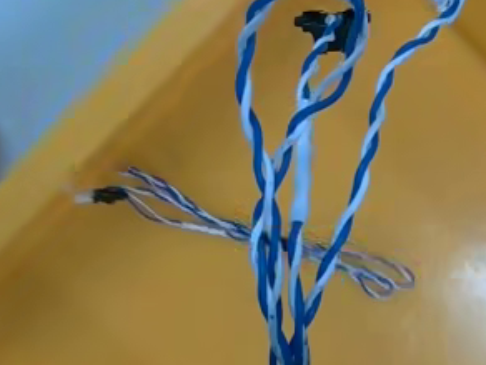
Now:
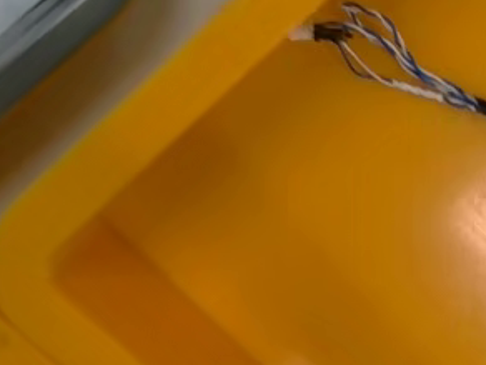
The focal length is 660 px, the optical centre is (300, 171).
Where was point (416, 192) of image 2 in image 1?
[213, 311]
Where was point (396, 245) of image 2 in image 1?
[200, 356]
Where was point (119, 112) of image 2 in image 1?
out of view
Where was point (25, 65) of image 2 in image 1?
out of view
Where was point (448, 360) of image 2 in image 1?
out of view
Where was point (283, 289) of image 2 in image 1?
out of view
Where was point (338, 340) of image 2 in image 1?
out of view
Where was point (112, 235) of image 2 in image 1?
out of view
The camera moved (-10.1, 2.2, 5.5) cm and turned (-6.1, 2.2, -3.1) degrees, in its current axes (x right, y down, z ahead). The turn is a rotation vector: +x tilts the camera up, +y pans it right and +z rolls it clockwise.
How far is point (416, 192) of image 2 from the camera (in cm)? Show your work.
Same point in image 1: (213, 311)
Lens distortion: small
Without the rotation = (213, 311) rotated by (6.1, -2.2, 3.1) degrees = (183, 234)
Shift in x = 183 − 416 = -233 px
Pixels from centre = 183 − 300 = -117 px
Depth = (focal length × move right − pixels from centre × move ahead) / shift = (660 × (-10.1) − (-117) × 5.5) / (-233) = (-6666 − (-643.5)) / (-233) = -6022.5 / (-233) = 25.8 cm
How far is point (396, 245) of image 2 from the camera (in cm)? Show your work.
Same point in image 1: (200, 356)
Lens distortion: small
Without the rotation = (200, 356) rotated by (6.1, -2.2, 3.1) degrees = (169, 277)
Shift in x = 169 − 396 = -227 px
Pixels from centre = 169 − 300 = -131 px
Depth = (focal length × move right − pixels from centre × move ahead) / shift = (660 × (-10.1) − (-131) × 5.5) / (-227) = (-6666 − (-720.5)) / (-227) = -5945.5 / (-227) = 26.2 cm
